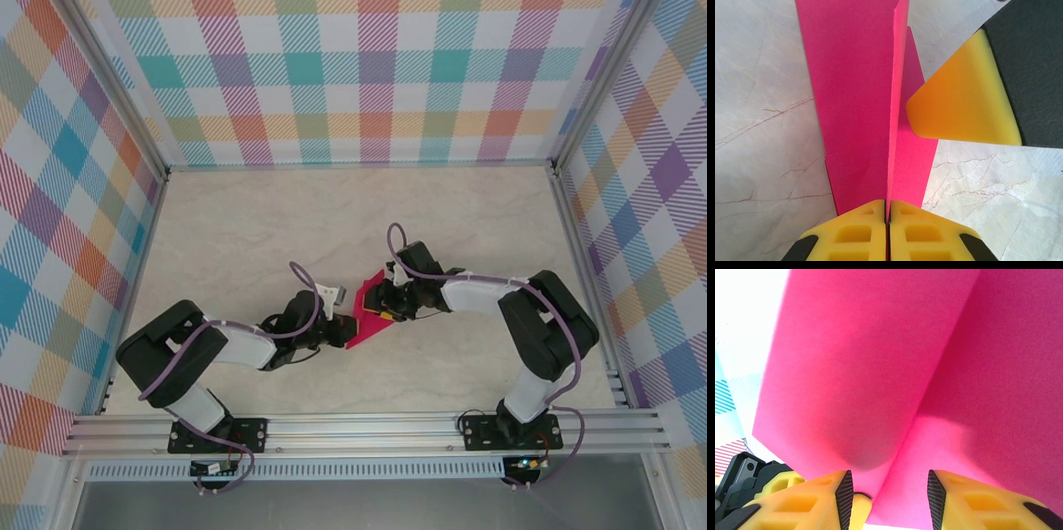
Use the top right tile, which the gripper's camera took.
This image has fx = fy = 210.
Q1. Is the gripper going to be short of the creased layers @ (857, 81) even after moving 0.045 meters in the direction it points? True or false?
A1. true

Q2. Sideways and up-down adjustment to point the claw at the creased layers @ (857, 81)? Use a full sentence.
A2. The horizontal and vertical correction to target the creased layers @ (857, 81) is 0.018 meters to the left and 0.043 meters up.

